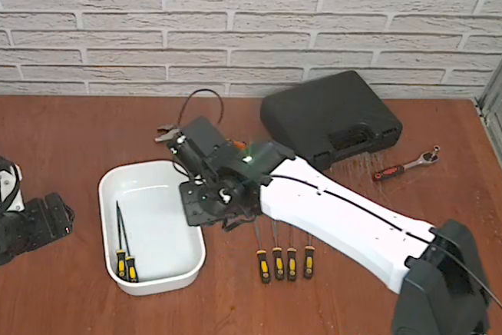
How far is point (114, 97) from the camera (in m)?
1.242
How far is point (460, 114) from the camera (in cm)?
121.7
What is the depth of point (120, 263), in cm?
96.5
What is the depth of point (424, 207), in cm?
106.5
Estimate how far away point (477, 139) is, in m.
1.179
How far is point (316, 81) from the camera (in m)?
1.217
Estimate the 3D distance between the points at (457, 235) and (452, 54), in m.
0.759
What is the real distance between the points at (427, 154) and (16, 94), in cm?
89.5
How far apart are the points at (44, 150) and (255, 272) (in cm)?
50.0
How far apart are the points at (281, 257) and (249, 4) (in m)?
0.489
